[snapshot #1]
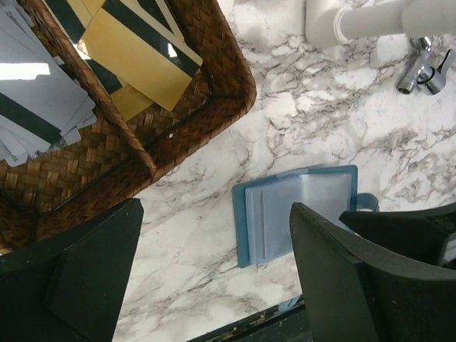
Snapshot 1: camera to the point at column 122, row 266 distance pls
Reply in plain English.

I'd estimate 12.2 centimeters.

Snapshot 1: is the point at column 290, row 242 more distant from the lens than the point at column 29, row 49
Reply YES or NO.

YES.

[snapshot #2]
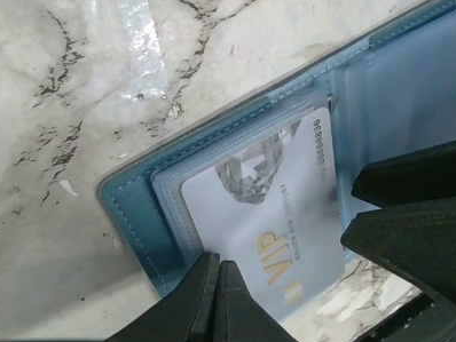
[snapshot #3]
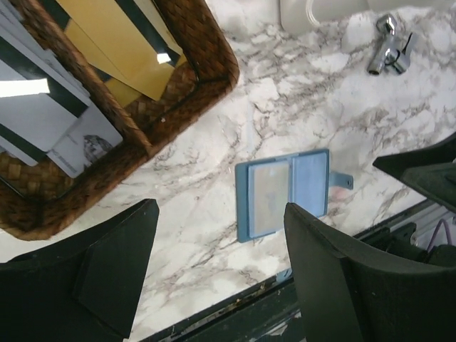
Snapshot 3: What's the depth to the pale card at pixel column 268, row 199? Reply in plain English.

Roughly 35.6 centimeters.

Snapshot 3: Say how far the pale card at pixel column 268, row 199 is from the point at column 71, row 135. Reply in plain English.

About 23.0 centimeters.

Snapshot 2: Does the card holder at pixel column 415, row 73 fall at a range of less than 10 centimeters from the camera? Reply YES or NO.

NO.

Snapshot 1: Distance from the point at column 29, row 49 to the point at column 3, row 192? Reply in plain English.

Looks like 10.6 centimeters.

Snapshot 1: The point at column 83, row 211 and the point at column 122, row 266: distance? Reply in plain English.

It's about 9.9 centimeters.

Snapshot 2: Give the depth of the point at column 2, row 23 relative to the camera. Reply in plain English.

The depth is 9.9 centimeters.

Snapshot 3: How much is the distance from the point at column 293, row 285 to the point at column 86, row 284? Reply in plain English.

That's roughly 41.3 centimeters.

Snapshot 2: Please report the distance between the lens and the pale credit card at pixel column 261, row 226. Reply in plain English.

15.3 centimeters, roughly.

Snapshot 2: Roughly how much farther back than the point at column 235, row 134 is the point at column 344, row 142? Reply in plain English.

Around 2.6 centimeters, I think.

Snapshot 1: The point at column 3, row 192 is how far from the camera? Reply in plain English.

I'd say 22.4 centimeters.

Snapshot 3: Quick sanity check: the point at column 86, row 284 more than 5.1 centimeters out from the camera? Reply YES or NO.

YES.

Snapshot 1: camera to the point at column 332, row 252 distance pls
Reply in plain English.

The point at column 332, row 252 sits about 8.9 centimeters away.

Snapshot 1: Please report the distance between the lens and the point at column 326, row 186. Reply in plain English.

Close to 37.6 centimeters.

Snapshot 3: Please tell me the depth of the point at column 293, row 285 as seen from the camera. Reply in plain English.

It's about 43.9 centimeters away.

